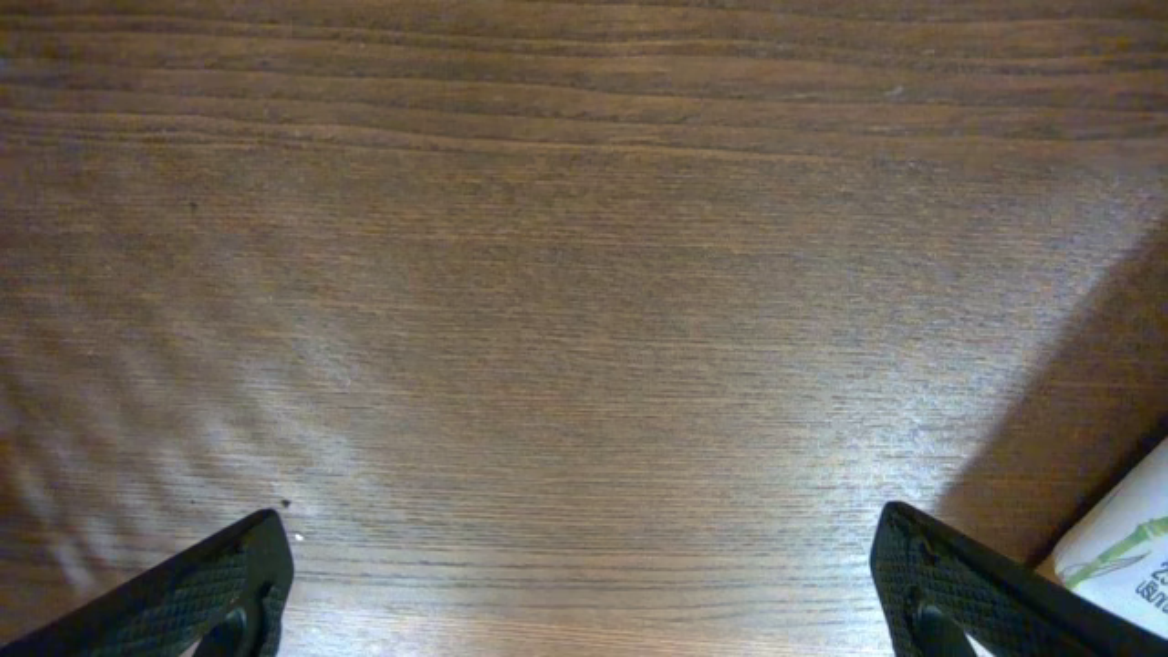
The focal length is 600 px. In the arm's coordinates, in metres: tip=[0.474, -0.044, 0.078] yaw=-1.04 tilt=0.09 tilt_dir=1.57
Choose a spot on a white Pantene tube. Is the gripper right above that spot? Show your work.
White Pantene tube: pixel (1114, 550)
Spot straight below the gripper: (605, 328)
Error right in the picture: about 0.164 m
Error up in the picture: about -0.068 m
Picture right, in the arm's axes = (cos(yaw), sin(yaw)) = (cos(-1.04), sin(-1.04)) = (0.506, -0.862)
Picture up, in the arm's axes = (-sin(yaw), cos(yaw)) = (0.862, 0.506)
Move = error right * picture right + error up * picture up = 0.164 * (0.506, -0.862) + (-0.068) * (0.862, 0.506) = (0.024, -0.176) m
Target = tip + move = (0.474, -0.044) + (0.024, -0.176) = (0.498, -0.220) m
Distance to move = sqrt(0.024^2 + (-0.176)^2) = 0.178 m
Lined up (within 0.02 m)? 0.178 >= 0.02, so no
